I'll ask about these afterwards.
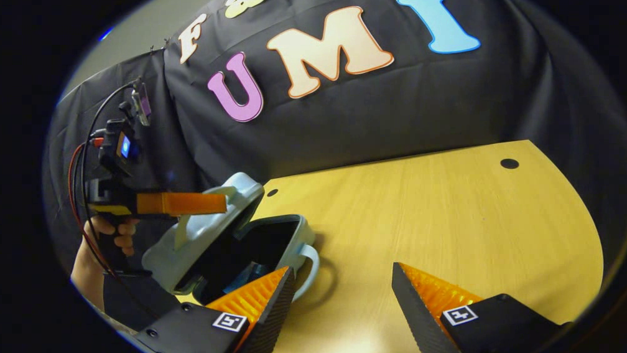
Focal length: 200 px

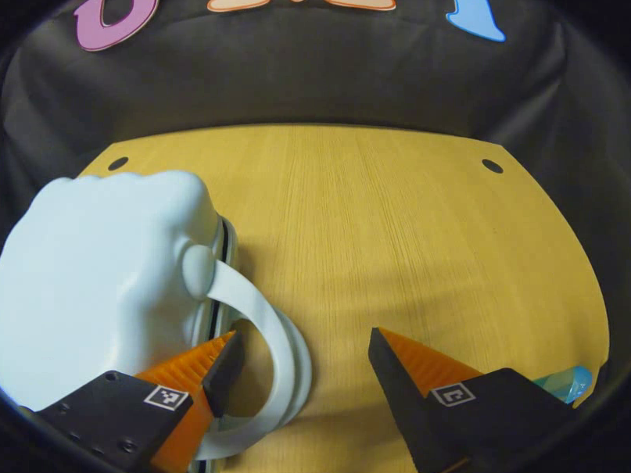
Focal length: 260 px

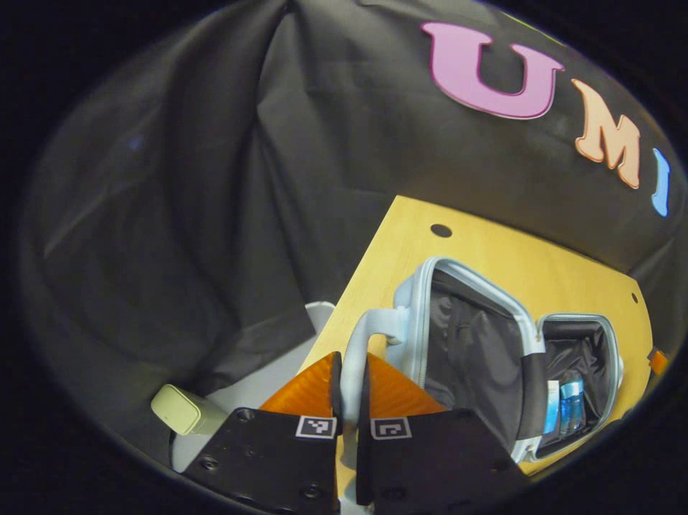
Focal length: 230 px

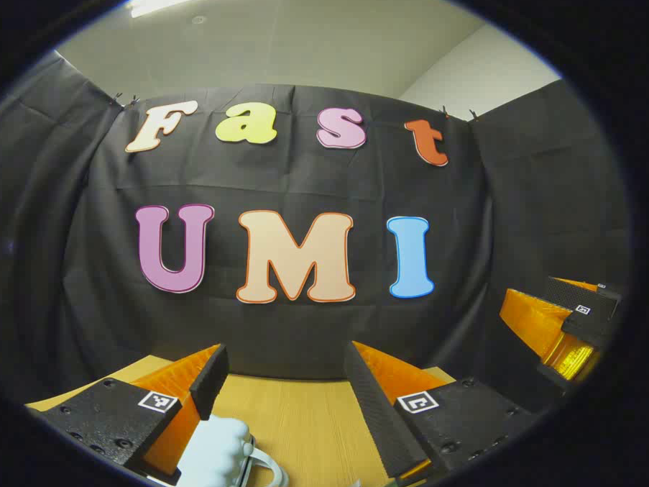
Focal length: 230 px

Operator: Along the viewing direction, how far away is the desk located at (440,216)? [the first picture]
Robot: about 0.362 m
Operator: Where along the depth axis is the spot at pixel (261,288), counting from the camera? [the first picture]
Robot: about 0.108 m
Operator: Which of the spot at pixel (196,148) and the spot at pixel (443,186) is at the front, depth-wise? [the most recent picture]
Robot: the spot at pixel (196,148)
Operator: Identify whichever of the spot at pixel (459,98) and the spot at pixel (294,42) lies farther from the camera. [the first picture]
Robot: the spot at pixel (294,42)
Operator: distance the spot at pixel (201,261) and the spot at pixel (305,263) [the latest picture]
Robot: about 0.308 m
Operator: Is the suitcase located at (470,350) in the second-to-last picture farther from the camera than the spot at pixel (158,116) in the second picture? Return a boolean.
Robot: false
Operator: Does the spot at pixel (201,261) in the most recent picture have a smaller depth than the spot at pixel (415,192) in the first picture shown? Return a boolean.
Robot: false
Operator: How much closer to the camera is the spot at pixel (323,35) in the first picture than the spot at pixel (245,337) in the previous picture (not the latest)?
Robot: 0.158 m
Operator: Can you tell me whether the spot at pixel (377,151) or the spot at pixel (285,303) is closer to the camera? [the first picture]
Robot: the spot at pixel (285,303)
